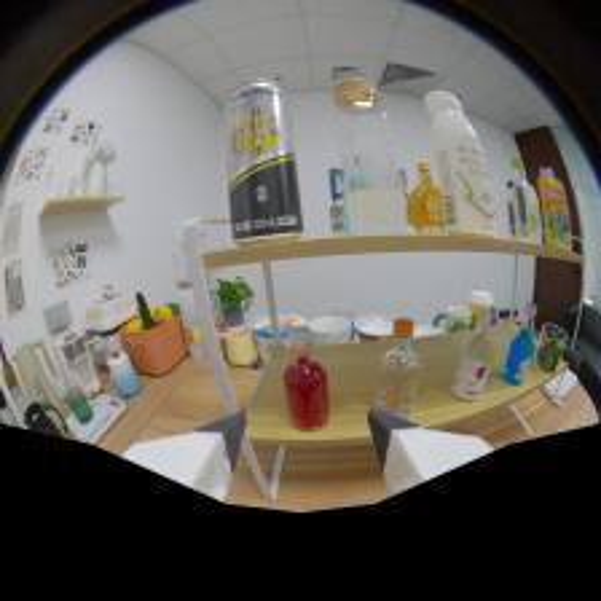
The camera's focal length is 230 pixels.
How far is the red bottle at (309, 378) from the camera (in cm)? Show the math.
Actual size ≈ 3.3 cm
Edge pixels: (285, 378), (325, 378)
Size in pixels = 325 - 285 = 40 px
Distance from the camera = focal length * actual size / size in pixels = 230 * 3.3 / 40 = 19.0 cm
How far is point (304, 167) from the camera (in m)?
1.751
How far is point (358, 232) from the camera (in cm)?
15.9
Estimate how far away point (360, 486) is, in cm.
24.8
